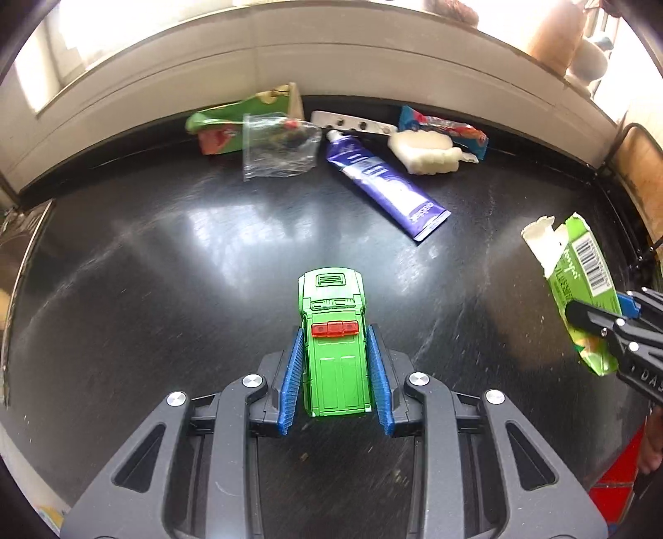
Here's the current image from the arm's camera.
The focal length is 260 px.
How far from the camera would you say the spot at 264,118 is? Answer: Roughly 19.7 cm.
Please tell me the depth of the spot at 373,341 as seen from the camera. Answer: Roughly 10.4 cm.
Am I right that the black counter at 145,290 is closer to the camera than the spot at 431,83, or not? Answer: Yep.
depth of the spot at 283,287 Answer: Roughly 19.0 cm.
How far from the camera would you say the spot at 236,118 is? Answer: Roughly 23.2 cm.
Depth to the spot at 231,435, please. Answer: Roughly 5.2 cm.
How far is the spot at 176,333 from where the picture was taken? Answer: Roughly 16.7 cm.
